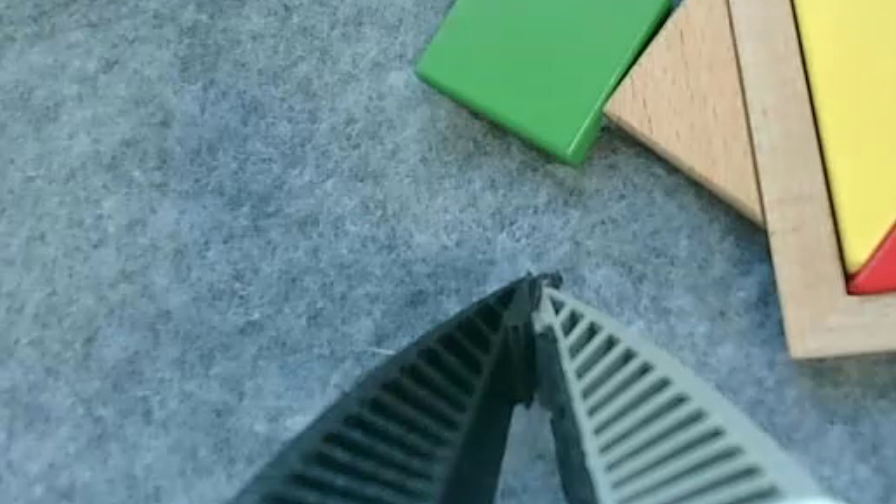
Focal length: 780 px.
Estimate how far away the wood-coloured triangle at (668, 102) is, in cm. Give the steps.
Physical size ~ 2.4 cm
Endpoints: (605, 113), (740, 90)
Size in the image = sqrt((740 - 605)**2 + (113 - 90)**2) = 137 px
Depth = focal length * physical size / size in the image = 780 * 2.4 / 137 = 13.7 cm
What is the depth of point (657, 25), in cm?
14.3
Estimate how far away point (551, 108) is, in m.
0.142
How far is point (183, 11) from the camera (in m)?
0.182
